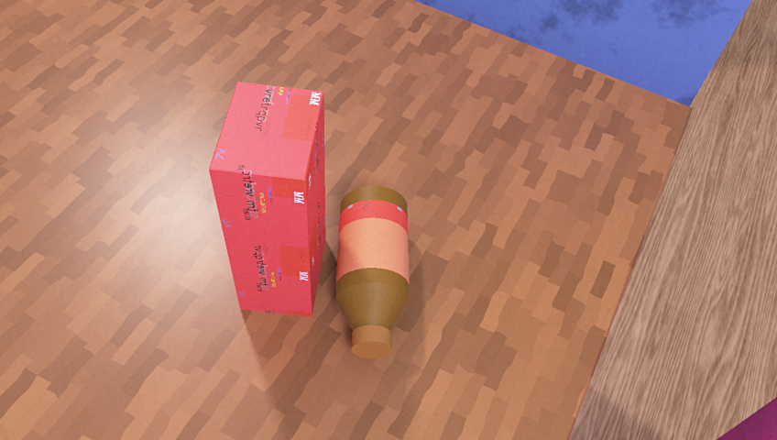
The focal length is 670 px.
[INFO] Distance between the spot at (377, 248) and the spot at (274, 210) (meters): 0.11
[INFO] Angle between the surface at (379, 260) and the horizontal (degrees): 8
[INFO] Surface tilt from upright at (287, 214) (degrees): 0
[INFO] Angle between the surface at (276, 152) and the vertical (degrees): 90
